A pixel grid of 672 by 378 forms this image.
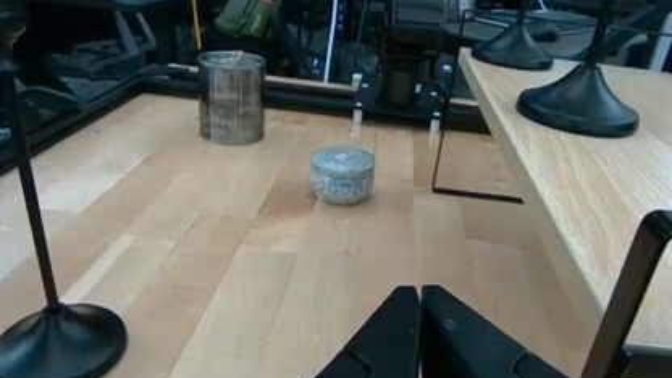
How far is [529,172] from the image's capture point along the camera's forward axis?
0.754 ft

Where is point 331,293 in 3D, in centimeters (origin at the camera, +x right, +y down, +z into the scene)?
(-0.2, 7.6, 37.8)

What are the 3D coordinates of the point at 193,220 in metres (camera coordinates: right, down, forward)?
(-0.123, 0.028, 0.458)

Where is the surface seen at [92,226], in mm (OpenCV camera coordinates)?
(-198, 32, 437)

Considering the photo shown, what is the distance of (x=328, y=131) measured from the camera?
0.69m

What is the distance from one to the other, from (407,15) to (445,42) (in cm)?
6.0

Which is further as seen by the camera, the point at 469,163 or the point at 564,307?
the point at 469,163

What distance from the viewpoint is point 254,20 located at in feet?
9.01

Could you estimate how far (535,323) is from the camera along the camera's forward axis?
363 millimetres

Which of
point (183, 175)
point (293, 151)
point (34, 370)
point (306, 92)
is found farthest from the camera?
point (306, 92)

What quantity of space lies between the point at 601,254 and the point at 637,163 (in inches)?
4.20

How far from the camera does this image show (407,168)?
1.973ft

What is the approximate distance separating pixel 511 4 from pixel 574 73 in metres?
1.36

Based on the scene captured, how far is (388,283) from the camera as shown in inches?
15.51

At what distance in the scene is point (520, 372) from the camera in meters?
0.07

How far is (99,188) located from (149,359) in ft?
0.79

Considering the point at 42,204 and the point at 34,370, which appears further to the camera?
the point at 42,204

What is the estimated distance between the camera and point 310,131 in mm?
688

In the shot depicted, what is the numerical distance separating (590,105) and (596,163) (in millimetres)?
53

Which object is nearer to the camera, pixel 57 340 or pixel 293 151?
pixel 57 340

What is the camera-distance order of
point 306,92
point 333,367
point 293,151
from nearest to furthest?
point 333,367, point 293,151, point 306,92

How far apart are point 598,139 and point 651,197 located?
0.231 ft

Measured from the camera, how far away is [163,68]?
0.83 metres
